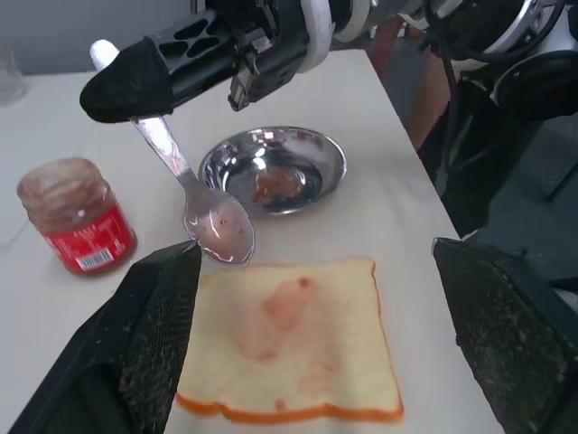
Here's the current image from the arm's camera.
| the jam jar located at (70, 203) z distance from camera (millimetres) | 240 |
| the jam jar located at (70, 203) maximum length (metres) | 0.088 |
